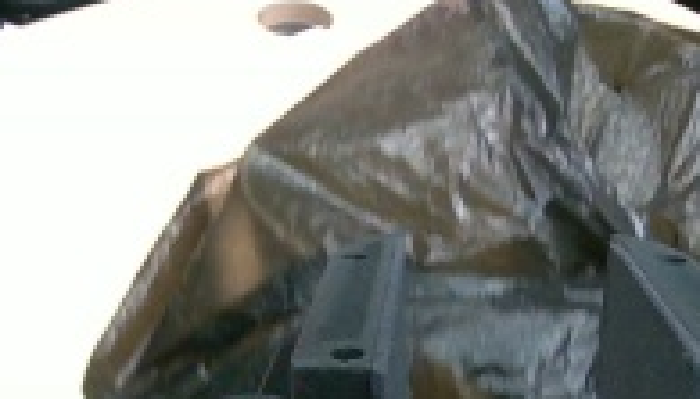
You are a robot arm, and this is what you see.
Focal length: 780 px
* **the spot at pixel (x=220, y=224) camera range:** 7.2in
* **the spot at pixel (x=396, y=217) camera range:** 6.8in
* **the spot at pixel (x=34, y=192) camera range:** 15.4in
